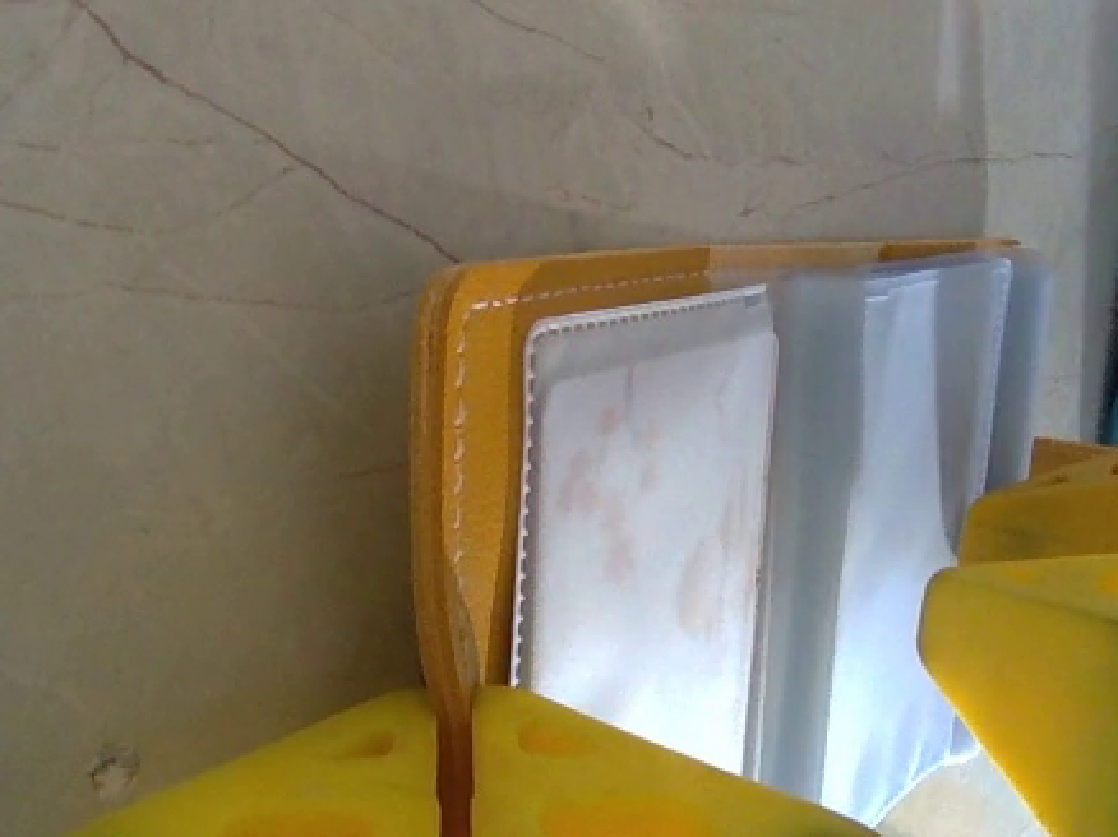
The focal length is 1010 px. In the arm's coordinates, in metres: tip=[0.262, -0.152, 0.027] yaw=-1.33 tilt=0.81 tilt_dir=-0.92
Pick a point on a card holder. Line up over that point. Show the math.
Card holder: pixel (465, 414)
Going straight down, the gripper lands at: (376, 703)
Error right in the image ≈ 0.005 m
Error up in the image ≈ 0.030 m
Image right, in the arm's axes = (cos(yaw), sin(yaw)) = (cos(-1.33), sin(-1.33)) = (0.238, -0.971)
Image up, in the arm's axes = (-sin(yaw), cos(yaw)) = (0.971, 0.238)
Move = error right × image right + error up × image up = 0.005 × (0.238, -0.971) + 0.030 × (0.971, 0.238) = (0.030, 0.002) m
New position = tip + move = (0.262, -0.152) + (0.030, 0.002) = (0.292, -0.150) m
Length of the move = √(0.030² + 0.002²) = 0.030 m
Lined up before the move (within 0.02 m)? 0.030 ≥ 0.02, so no
